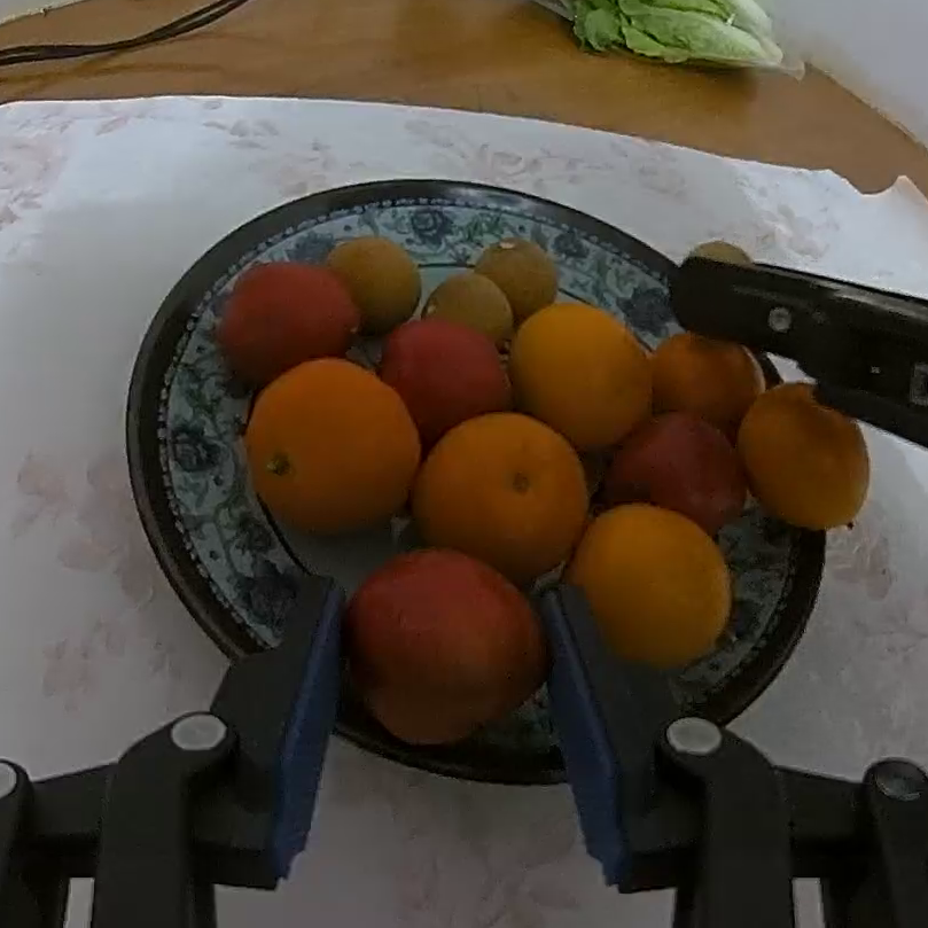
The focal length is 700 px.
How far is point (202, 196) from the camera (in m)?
0.220
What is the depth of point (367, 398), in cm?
13.5
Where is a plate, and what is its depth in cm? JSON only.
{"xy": [192, 371], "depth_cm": 15.9}
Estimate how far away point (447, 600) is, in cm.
10.6
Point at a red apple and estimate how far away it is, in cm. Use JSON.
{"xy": [444, 640], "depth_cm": 10.3}
